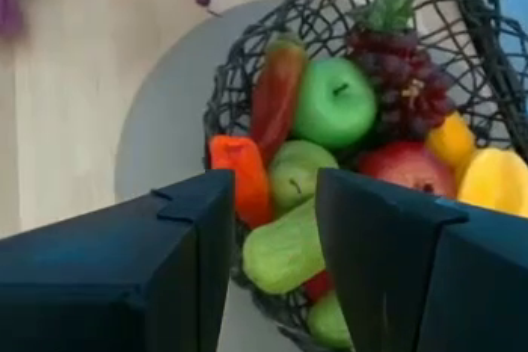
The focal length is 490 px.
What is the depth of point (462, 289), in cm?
5.8
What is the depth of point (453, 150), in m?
0.39
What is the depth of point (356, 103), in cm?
39.4
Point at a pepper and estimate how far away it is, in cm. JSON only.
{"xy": [278, 82], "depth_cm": 38.1}
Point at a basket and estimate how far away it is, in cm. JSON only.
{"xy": [506, 79], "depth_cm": 50.2}
